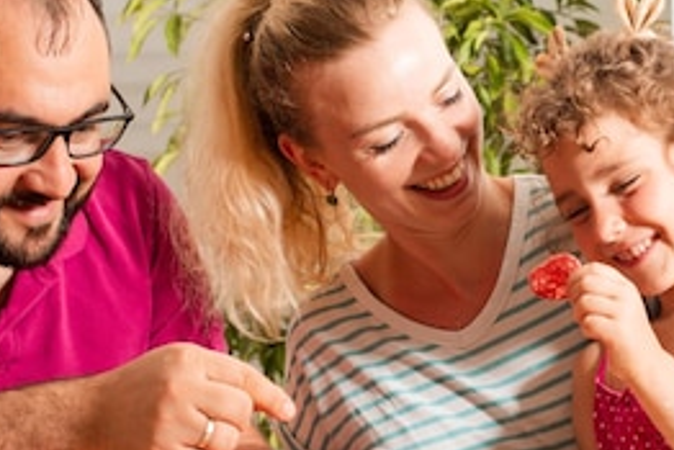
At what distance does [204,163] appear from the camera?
7.79 feet

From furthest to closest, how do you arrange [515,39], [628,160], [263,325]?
[515,39], [263,325], [628,160]

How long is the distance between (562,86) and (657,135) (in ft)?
0.42

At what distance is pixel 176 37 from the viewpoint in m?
3.70

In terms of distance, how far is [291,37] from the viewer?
7.19ft

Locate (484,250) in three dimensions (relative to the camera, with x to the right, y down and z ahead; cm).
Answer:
(18, 3, 225)

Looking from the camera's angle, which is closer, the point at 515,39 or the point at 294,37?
the point at 294,37

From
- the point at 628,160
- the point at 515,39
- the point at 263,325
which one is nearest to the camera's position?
the point at 628,160

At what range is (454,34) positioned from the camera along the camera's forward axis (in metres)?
3.48

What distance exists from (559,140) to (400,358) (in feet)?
1.21

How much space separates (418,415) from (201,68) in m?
0.55

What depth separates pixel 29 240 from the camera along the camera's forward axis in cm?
215

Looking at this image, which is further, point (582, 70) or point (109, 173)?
point (109, 173)

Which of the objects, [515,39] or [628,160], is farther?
[515,39]

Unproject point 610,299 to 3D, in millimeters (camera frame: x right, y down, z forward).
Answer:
(275, 75, 1797)

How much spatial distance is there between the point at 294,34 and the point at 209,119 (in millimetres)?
241

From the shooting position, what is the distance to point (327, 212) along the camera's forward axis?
8.04ft

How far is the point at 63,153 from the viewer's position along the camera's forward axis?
2097 mm

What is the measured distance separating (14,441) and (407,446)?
65cm

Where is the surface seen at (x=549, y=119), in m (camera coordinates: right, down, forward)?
(0.24, -0.12, 2.05)

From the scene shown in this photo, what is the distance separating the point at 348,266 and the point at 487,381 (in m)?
0.28

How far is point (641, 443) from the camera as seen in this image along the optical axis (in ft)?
6.64

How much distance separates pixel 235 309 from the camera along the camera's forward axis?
2392 mm
